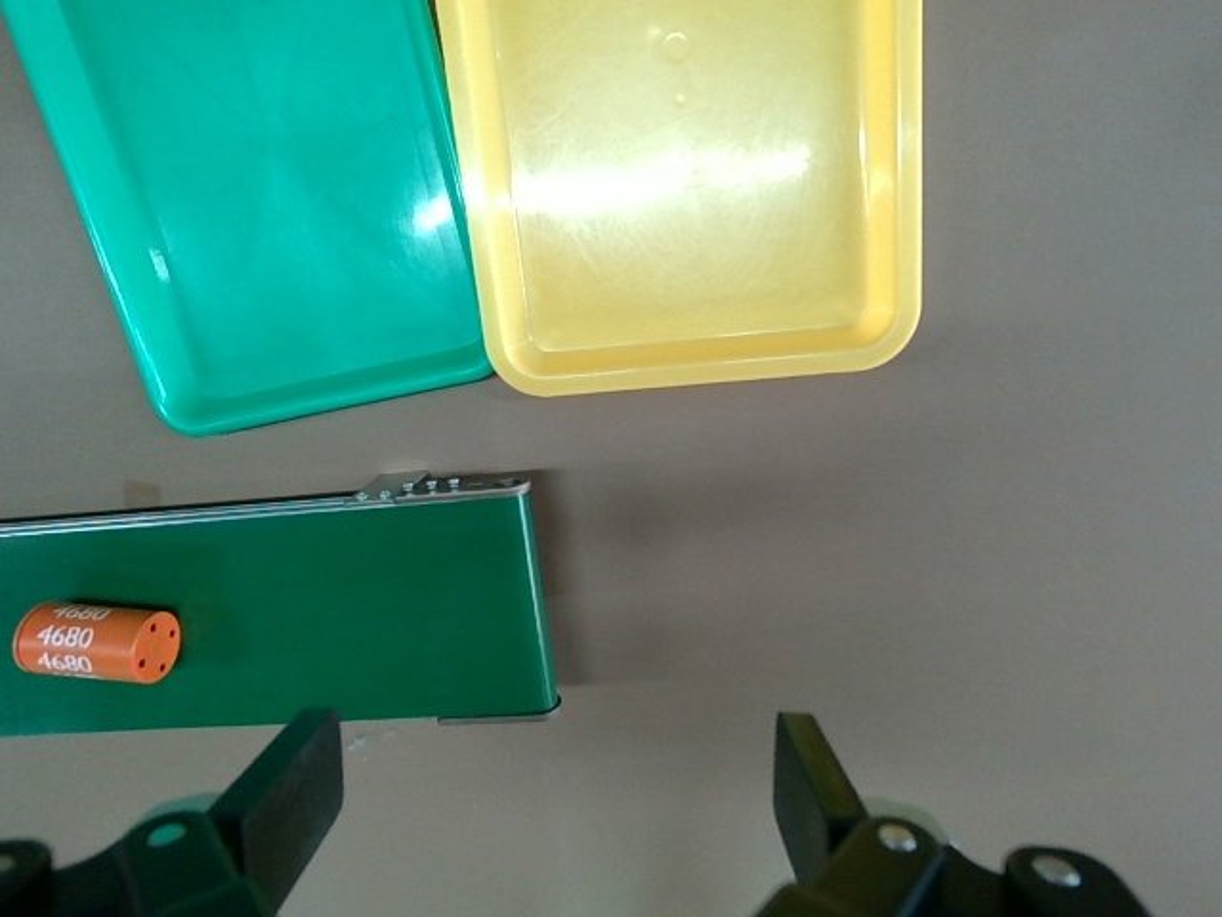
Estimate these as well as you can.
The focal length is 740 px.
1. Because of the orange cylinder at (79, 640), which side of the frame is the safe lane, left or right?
right
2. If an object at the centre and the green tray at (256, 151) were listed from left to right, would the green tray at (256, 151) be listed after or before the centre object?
before
